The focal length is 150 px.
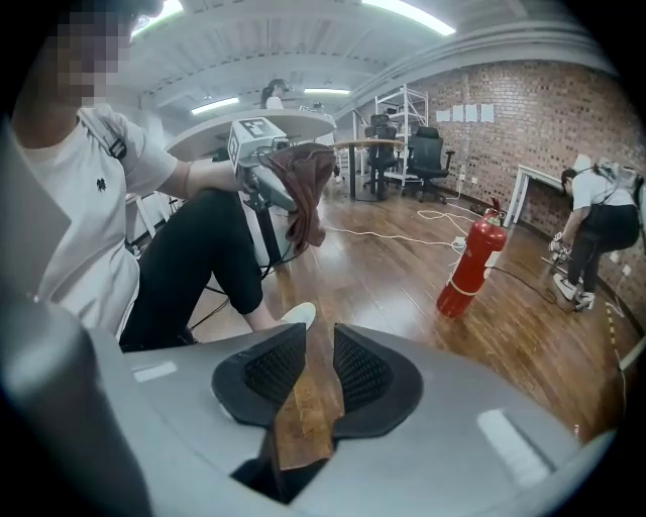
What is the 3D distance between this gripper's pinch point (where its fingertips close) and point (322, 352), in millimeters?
390

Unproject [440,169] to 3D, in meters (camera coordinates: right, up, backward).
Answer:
(1.583, 1.173, -1.604)

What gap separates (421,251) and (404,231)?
0.862 ft

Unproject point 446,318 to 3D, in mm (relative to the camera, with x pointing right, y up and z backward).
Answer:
(462, -236, -458)

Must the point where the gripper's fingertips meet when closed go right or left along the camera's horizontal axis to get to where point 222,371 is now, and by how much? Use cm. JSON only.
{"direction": "left", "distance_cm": 3.4}

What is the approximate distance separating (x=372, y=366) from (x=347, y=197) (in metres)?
1.967

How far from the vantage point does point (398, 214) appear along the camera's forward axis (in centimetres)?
132.2

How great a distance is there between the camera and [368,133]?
176.9 centimetres

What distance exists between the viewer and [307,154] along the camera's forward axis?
0.149 meters

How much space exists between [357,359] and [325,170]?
0.184 m

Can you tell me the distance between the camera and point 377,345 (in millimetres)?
76

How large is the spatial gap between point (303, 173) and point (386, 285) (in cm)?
60.0

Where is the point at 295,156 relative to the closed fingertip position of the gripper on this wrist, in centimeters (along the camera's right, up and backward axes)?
(-2.3, 16.0, -4.0)

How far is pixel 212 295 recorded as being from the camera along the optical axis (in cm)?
60.5

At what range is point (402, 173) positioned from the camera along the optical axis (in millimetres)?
2285

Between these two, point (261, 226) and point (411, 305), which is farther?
point (261, 226)

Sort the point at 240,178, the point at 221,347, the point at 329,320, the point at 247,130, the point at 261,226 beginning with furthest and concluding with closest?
the point at 261,226, the point at 329,320, the point at 240,178, the point at 247,130, the point at 221,347

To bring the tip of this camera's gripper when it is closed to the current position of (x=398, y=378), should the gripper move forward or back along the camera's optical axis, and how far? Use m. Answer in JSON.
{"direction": "back", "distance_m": 0.057}

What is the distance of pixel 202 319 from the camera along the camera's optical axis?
1.643ft

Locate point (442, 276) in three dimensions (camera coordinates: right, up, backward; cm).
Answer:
(58.8, -10.1, -64.0)

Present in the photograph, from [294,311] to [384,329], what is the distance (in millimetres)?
307

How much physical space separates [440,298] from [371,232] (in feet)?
2.091

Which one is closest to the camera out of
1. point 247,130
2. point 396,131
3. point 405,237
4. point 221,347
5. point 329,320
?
point 221,347

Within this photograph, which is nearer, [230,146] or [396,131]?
[230,146]

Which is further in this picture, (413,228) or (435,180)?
(435,180)

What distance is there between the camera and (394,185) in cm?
253.0

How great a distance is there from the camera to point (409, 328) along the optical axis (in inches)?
17.79
